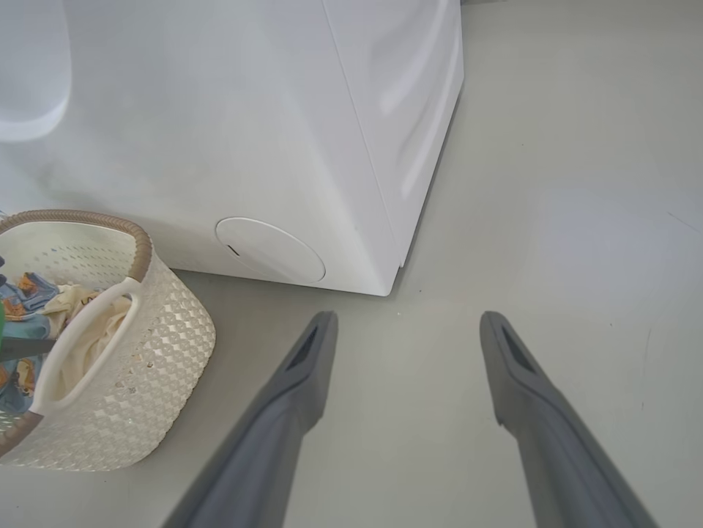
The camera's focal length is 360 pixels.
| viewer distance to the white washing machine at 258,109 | 19.8 cm |
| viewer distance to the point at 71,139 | 29.1 cm |
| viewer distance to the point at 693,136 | 35.4 cm |
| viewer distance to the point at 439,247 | 38.1 cm |
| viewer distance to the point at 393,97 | 29.1 cm |
